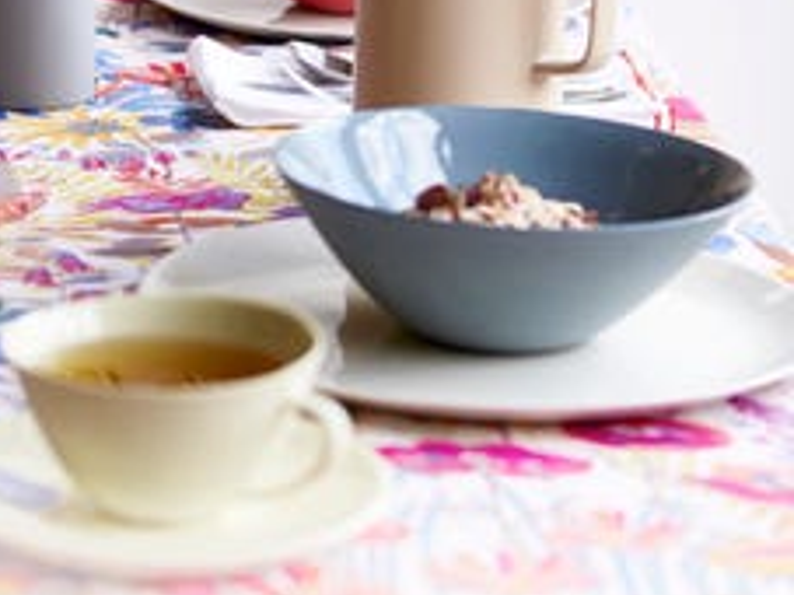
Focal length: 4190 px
Operator: Camera distance of the blue bowl at 508,260? No need to be exact. Write numbers in words.
Robot: Five feet.
